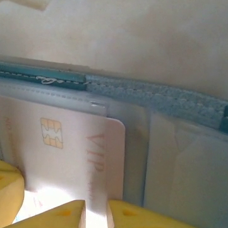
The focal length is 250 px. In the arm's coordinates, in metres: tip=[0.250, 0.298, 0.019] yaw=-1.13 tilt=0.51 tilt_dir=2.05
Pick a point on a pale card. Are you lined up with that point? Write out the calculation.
Pale card: pixel (74, 150)
Going straight down, the gripper lands at: (99, 208)
Offset right in the image ≈ -0.011 m
Offset up in the image ≈ 0.024 m
Image right, in the arm's axes = (cos(yaw), sin(yaw)) = (cos(-1.13), sin(-1.13)) = (0.427, -0.904)
Image up, in the arm's axes = (-sin(yaw), cos(yaw)) = (0.904, 0.427)
Move = offset right * image right + offset up * image up = -0.011 * (0.427, -0.904) + 0.024 * (0.904, 0.427) = (0.017, 0.020) m
Goal = tip + move = (0.250, 0.298) + (0.017, 0.020) = (0.267, 0.318) m
Length of the move = sqrt(0.017^2 + 0.020^2) = 0.026 m
Lined up (within 0.02 m)? 0.026 >= 0.02, so no
